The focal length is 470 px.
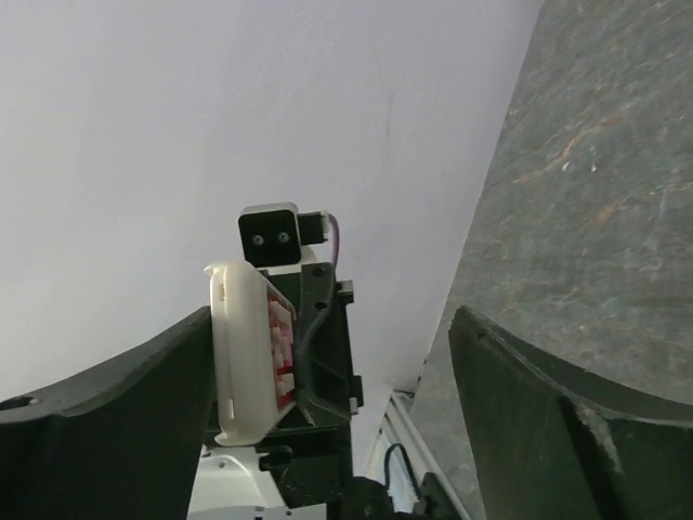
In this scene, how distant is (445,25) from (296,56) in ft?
0.774

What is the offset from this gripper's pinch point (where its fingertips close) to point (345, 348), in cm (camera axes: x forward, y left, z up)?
(13.4, -0.3, -3.6)

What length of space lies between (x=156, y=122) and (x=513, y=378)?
69.4 cm

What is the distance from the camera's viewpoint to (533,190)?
54.7 cm

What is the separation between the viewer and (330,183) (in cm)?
72.9

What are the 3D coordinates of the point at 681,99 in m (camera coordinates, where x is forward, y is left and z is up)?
(0.373, -0.266, 0.128)

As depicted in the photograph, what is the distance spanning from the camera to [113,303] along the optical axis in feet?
2.311

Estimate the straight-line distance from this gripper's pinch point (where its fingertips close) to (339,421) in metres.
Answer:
0.122

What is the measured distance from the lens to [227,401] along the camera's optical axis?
0.130 metres

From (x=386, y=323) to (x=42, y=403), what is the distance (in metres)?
0.719

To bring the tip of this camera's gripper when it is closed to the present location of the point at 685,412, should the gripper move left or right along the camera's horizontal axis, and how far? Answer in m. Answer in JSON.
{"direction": "right", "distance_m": 0.054}

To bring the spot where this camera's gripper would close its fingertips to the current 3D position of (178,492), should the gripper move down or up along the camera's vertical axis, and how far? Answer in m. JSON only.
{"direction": "down", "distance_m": 0.037}

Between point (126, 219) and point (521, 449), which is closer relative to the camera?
point (521, 449)

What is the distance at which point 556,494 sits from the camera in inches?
3.08

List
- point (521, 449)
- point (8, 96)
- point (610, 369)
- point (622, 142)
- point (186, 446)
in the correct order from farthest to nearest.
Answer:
point (8, 96) > point (622, 142) > point (610, 369) > point (186, 446) > point (521, 449)

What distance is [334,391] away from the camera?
262 mm

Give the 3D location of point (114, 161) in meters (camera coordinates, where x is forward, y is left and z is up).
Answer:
(0.674, 0.338, 0.143)

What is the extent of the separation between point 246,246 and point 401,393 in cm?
53.5

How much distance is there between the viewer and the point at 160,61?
2.174ft

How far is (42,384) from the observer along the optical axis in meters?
0.708

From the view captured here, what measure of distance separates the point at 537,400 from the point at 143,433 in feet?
0.245

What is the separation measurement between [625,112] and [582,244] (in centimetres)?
12.7

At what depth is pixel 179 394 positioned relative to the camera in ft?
0.358

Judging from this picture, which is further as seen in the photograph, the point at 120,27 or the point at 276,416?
the point at 120,27

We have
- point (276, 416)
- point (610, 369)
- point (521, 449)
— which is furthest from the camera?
point (610, 369)

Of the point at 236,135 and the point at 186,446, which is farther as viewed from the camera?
the point at 236,135

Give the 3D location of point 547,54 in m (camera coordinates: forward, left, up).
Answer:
(0.600, -0.257, 0.263)
